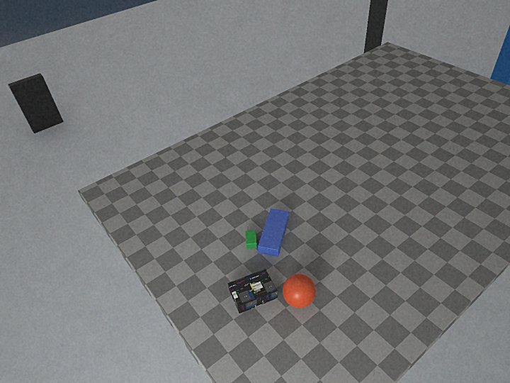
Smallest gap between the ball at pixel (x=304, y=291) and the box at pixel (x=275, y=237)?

85 mm

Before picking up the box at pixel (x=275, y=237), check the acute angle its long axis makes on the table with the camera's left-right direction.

75°

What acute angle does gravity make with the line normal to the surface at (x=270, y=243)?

0°

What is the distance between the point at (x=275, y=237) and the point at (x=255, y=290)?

146 mm

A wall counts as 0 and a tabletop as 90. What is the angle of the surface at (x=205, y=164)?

90°

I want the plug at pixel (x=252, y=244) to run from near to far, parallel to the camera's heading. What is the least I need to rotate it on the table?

0°

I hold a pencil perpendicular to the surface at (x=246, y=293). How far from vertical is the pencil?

0°

